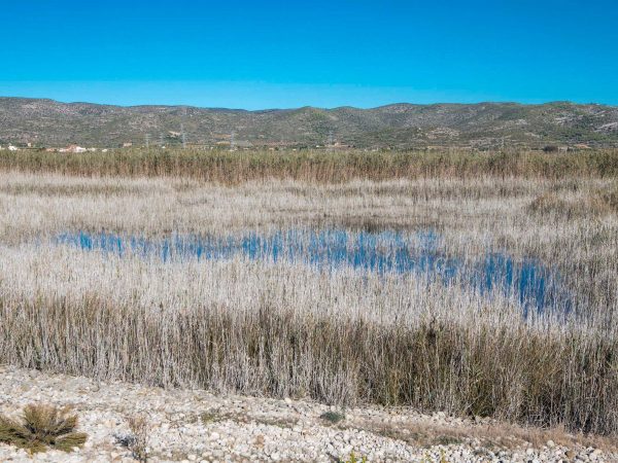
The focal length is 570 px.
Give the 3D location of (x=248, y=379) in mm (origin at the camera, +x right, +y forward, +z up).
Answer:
(-647, 6113, -1587)

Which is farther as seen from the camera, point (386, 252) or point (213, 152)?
point (213, 152)

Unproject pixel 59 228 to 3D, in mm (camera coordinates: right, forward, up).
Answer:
(-6800, 15500, 70)

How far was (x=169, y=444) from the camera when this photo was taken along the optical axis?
452 cm

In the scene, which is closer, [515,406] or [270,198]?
[515,406]

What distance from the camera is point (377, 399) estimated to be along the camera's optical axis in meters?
6.00

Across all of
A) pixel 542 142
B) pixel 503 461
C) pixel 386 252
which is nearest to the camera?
pixel 503 461

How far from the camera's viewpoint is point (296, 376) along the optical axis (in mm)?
6070

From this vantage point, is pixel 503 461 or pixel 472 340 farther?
pixel 472 340

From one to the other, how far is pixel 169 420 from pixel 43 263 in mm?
5961

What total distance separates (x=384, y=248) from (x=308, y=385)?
24.8 ft

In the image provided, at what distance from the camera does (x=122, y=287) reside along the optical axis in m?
8.21

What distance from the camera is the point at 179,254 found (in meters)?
11.8

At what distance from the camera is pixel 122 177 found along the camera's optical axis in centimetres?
2752

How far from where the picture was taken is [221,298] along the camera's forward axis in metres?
7.61

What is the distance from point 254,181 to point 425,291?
19.0 metres

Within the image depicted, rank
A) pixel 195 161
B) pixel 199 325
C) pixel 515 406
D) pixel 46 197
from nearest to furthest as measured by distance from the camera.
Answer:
pixel 515 406
pixel 199 325
pixel 46 197
pixel 195 161

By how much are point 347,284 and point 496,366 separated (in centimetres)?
315

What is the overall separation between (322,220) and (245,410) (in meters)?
12.1

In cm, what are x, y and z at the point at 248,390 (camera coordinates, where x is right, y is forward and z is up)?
(-64, 605, -169)

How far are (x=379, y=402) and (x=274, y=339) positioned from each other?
1496mm

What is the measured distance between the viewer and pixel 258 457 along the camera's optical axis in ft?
14.4

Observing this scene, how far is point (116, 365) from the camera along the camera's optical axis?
21.1 feet
